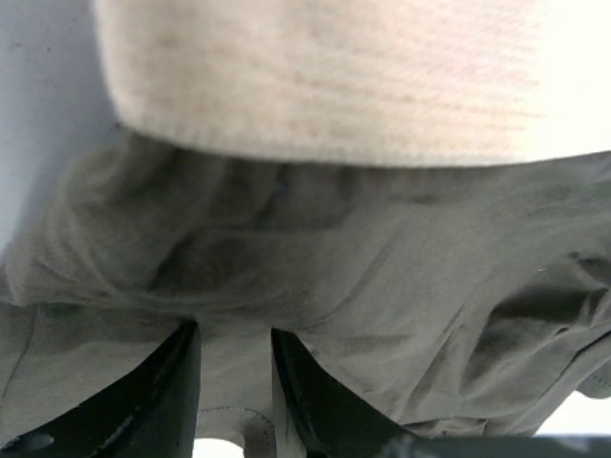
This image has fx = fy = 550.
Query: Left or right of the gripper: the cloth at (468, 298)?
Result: Right.
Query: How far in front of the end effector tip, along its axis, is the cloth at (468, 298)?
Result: 1.6 centimeters.
